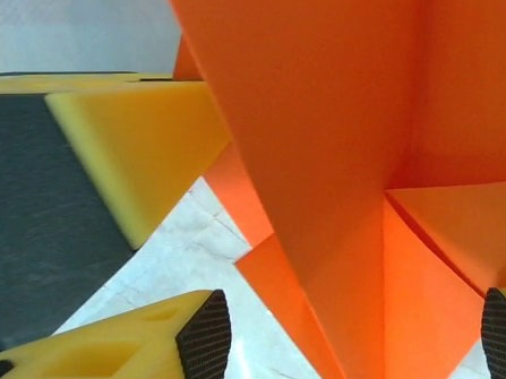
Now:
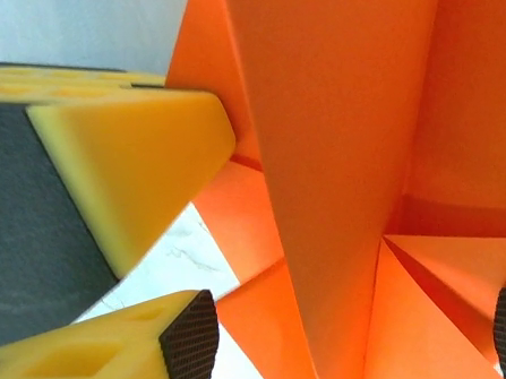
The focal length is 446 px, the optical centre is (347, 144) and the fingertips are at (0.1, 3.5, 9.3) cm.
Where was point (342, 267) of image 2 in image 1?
[338, 230]
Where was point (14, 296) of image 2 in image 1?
[42, 268]
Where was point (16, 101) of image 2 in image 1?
[35, 92]
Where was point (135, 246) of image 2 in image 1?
[148, 219]
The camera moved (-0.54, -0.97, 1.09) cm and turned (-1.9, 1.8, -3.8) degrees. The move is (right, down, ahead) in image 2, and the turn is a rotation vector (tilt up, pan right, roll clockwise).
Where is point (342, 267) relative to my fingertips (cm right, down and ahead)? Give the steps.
Match in image 1: (338, 230)
Lens distortion: small
Without the rotation = (338, 230) rotated by (1.9, -1.8, 3.8) degrees = (319, 214)
Disparity in y = 214 − 267 = -53 px
Pixels from centre = 214 − 144 = 70 px
Depth = (focal length × move down − pixels from centre × move ahead) / disparity = (446 × (-0.97) − 70 × 1.09) / (-53) = (-432.62 − 76.3) / (-53) = -508.92 / (-53) = 9.6 cm
Right of the camera = (x − centre x) × depth / focal length = (342 − 347) × 9.6 / 446 = -0.1 cm
Down from the camera = (y − centre y) × depth / focal length = (267 − 144) × 9.6 / 446 = 2.6 cm
From the fingertips = (right, down, depth) − fingertips = (-0.1, 2.6, 9.6) − (0.1, 3.5, 9.3) = (-0.2, -0.9, 0.3) cm
Between the fingers? maybe
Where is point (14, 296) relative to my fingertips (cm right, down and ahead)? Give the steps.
Match in image 1: (42, 268)
Lens distortion: small
Without the rotation = (42, 268) rotated by (1.9, -1.8, 3.8) degrees = (16, 234)
Disparity in y = 234 − 296 = -62 px
Pixels from centre = 234 − 144 = 90 px
Depth = (focal length × move down − pixels from centre × move ahead) / disparity = (446 × (-0.97) − 90 × 1.09) / (-62) = (-432.62 − 98.1) / (-62) = -530.72 / (-62) = 8.6 cm
Right of the camera = (x − centre x) × depth / focal length = (14 − 347) × 8.6 / 446 = -6.4 cm
Down from the camera = (y − centre y) × depth / focal length = (296 − 144) × 8.6 / 446 = 2.9 cm
From the fingertips = (right, down, depth) − fingertips = (-6.4, 2.9, 8.6) − (0.1, 3.5, 9.3) = (-6.5, -0.6, -0.7) cm
Between the fingers? no
